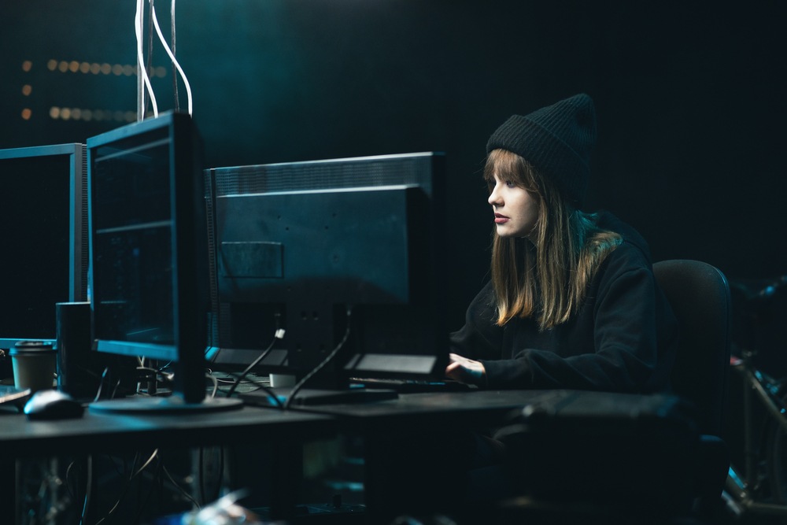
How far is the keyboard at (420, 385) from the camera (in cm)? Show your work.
Endpoints: (350, 384), (475, 389)
Physical size ≈ 22.6 cm
Apparent size = √((475 − 350)² + (389 − 384)²) = 125 px
Focal length ≈ 1720 px
Distance from the camera = focal length × physical size / apparent size = 1720 × 22.6 / 125 = 311.0 cm
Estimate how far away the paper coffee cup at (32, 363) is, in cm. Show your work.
Endpoints: (32, 340), (32, 393)
Physical size ≈ 9.3 cm
Apparent size = 393 − 340 = 53 px
Distance from the camera = focal length × physical size / apparent size = 1720 × 9.3 / 53 = 301.8 cm
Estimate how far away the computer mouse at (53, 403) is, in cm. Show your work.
Endpoints: (23, 408), (84, 408)
Physical size ≈ 9.5 cm
Apparent size = 84 − 23 = 61 px
Distance from the camera = focal length × physical size / apparent size = 1720 × 9.5 / 61 = 267.9 cm
